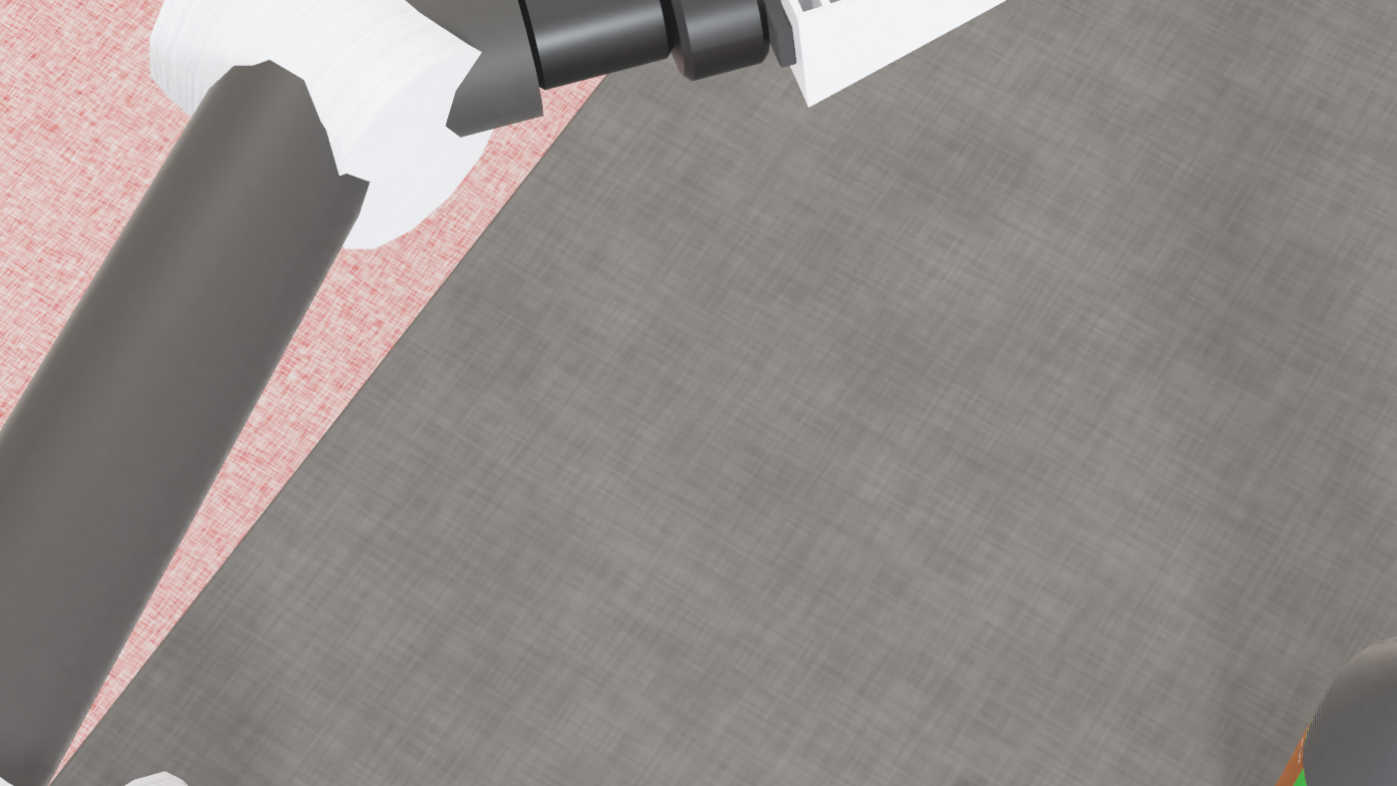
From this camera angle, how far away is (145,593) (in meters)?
0.847

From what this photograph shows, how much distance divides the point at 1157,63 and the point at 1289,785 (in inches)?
16.95

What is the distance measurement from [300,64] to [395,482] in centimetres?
33.1

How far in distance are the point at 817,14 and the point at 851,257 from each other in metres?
0.351

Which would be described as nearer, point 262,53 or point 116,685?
point 262,53

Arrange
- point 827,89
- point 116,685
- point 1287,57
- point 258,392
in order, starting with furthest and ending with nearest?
point 116,685, point 1287,57, point 827,89, point 258,392

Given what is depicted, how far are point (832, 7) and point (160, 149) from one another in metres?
1.334

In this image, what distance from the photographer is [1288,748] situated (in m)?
1.167

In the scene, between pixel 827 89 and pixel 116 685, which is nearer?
pixel 827 89

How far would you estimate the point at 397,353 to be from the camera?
125.5 centimetres

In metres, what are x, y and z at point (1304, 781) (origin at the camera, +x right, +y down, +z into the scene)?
(0.221, 0.142, 1.003)

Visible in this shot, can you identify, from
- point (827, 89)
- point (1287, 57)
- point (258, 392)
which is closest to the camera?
point (258, 392)

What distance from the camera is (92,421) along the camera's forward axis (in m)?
0.844

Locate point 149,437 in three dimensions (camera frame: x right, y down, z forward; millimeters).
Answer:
(-170, 14, 848)

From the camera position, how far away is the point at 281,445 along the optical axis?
6.759ft

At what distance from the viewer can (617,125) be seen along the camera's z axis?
1313 millimetres

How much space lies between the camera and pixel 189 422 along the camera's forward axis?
861 millimetres

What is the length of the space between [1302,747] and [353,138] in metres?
0.410

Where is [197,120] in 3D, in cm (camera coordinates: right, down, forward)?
(-17.0, -9.2, 93.0)

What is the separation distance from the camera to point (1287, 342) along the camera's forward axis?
4.128ft

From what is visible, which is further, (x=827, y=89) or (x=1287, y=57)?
(x=1287, y=57)

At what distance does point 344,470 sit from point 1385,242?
1.618 feet

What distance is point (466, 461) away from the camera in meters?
1.230
